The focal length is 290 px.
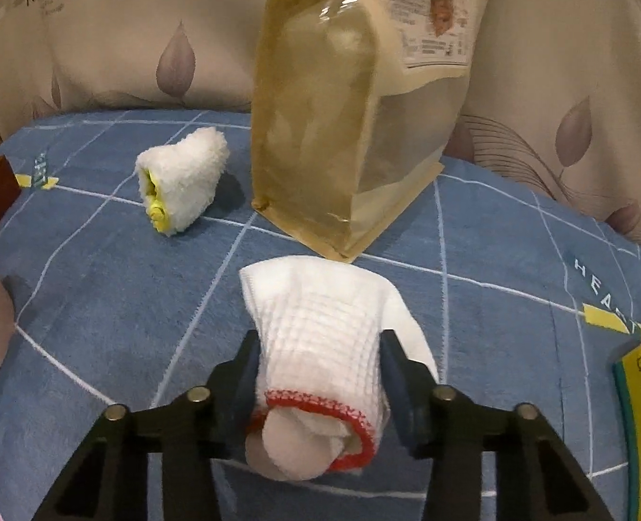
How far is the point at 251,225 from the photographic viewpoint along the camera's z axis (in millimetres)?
180

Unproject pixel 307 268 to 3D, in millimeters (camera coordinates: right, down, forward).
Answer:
(-5, 3, 125)

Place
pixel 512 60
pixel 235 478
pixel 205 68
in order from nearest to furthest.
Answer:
pixel 235 478, pixel 512 60, pixel 205 68

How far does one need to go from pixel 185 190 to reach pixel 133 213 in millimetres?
64

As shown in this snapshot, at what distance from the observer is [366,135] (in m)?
0.107

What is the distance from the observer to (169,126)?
0.260 meters

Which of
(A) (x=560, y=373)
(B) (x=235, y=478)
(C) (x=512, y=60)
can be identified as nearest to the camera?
(B) (x=235, y=478)

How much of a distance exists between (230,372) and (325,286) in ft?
0.169

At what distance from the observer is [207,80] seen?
25.8 centimetres

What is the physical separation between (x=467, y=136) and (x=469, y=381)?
245mm

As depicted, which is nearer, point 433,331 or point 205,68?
point 433,331

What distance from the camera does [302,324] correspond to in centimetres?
10.2

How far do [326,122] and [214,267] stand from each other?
0.097 m

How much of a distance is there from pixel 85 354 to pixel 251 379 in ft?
0.332

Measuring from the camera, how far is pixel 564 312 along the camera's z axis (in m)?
0.156

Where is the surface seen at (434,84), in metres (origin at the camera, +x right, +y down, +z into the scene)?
(0.065, -0.101, 0.136)

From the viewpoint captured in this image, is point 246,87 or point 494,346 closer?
point 494,346

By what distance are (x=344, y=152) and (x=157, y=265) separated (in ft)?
0.395

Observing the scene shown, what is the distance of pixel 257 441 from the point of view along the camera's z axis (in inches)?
3.13

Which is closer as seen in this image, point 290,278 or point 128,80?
point 290,278

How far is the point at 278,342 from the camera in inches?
3.82

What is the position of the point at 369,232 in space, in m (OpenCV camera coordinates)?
(0.028, -0.016, 0.167)

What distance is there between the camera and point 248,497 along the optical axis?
0.084 meters
